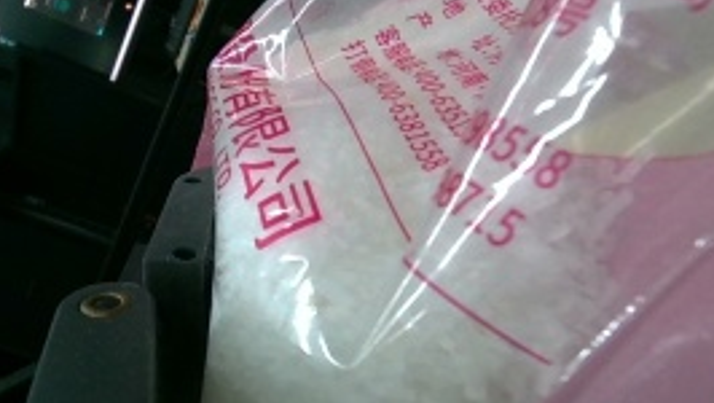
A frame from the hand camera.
Question: Estimate the distance from the camera to pixel 613,310.
Answer: 6.5 centimeters

Question: How far away from the viewer does pixel 495,372 sit?
Answer: 6.8 centimeters

Question: Can you see whether pixel 275,127 or pixel 108,329 is farther from the camera?
Answer: pixel 275,127

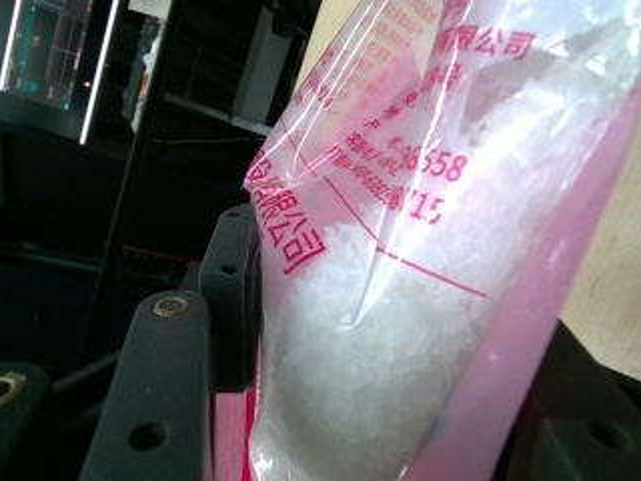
Question: Estimate the distance from the camera to pixel 83,81.
Answer: 137.5 centimeters

Question: How far away from the viewer does pixel 83,99 sit?
Answer: 139.0 centimeters

Question: Can you see whether pixel 197,203 or pixel 31,125 is farther from the camera?
Answer: pixel 197,203

